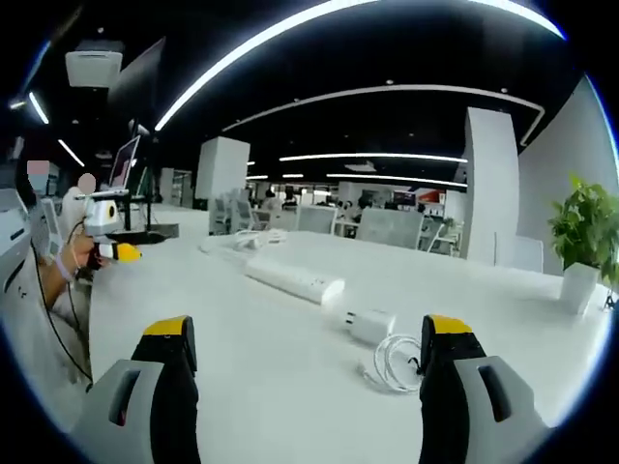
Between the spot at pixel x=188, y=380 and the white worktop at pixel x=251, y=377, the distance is 5.0 in.
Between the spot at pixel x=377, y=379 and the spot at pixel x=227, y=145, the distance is 202.2 in.
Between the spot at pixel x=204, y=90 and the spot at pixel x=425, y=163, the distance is 191.3 in.
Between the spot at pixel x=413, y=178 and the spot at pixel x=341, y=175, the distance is 70.1 in.
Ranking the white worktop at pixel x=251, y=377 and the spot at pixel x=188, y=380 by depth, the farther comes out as the white worktop at pixel x=251, y=377.
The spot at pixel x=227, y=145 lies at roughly 170.6 in from the camera.
